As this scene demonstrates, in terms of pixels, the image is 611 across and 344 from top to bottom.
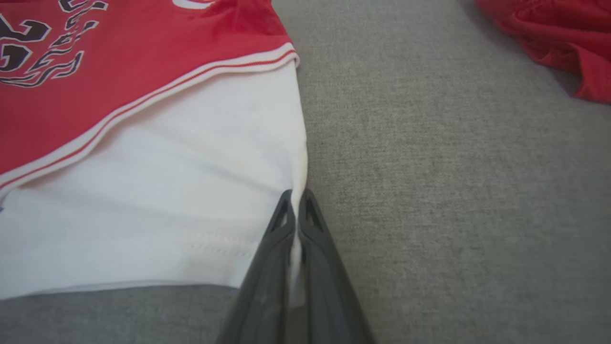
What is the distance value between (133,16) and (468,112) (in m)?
0.239

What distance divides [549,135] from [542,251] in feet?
0.192

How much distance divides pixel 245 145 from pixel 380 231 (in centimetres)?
7.3

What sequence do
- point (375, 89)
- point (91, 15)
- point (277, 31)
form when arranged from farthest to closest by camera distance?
point (91, 15) > point (277, 31) > point (375, 89)

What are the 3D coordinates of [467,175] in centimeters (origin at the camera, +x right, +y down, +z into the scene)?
(6.6, -0.7, 9.5)

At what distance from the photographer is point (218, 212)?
0.099 m

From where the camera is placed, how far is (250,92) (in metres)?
0.129

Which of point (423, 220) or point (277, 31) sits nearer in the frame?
point (423, 220)

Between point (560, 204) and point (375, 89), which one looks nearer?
point (560, 204)

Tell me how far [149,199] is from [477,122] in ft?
0.509

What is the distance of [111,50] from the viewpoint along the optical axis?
0.154 metres

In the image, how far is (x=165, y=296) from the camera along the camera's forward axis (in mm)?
89

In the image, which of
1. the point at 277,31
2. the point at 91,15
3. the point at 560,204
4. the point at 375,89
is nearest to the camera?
the point at 560,204

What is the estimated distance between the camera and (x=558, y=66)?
12.0 cm

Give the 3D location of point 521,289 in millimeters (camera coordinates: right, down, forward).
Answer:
(69, 32, 72)

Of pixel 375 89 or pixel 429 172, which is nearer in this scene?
pixel 429 172

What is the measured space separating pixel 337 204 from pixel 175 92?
112mm

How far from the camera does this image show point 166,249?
0.308 ft

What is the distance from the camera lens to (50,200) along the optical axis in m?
0.107

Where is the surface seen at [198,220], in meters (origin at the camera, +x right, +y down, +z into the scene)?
(-0.045, 0.012, 0.098)

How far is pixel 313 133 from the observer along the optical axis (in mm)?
111

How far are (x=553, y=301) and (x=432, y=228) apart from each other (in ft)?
0.135

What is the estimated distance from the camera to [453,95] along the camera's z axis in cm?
11.7
